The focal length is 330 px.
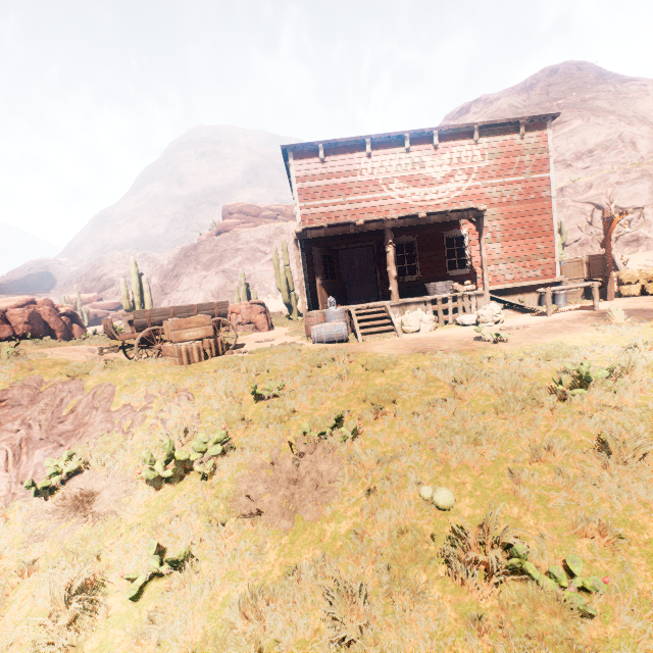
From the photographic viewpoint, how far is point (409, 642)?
8.21ft

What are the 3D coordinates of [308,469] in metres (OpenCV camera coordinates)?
(-0.23, 1.85, 4.22)

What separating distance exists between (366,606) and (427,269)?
11.6 meters

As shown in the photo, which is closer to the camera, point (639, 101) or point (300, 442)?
point (300, 442)

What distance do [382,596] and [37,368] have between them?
8.39 m

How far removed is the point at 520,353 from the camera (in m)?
6.57

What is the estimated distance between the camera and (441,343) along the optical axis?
8.06 meters

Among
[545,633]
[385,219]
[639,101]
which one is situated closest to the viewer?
[545,633]

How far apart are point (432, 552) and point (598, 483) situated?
185 cm

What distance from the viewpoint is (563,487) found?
338 centimetres

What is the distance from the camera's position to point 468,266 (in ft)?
42.1

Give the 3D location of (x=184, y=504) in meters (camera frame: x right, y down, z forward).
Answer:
(-1.92, 2.40, 4.39)

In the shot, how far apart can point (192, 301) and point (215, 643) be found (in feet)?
143

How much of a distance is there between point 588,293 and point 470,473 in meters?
13.5

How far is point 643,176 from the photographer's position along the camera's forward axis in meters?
23.2

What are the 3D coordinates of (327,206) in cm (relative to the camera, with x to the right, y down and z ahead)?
(2, -459, 1251)

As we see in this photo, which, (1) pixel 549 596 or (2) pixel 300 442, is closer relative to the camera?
(1) pixel 549 596

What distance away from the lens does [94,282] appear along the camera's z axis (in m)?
60.9

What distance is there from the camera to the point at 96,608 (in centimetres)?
325

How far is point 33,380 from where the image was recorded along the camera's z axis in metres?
6.92

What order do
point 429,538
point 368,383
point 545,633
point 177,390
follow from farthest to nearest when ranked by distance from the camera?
point 177,390, point 368,383, point 429,538, point 545,633

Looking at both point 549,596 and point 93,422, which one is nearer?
point 549,596

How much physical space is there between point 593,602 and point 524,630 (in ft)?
1.89
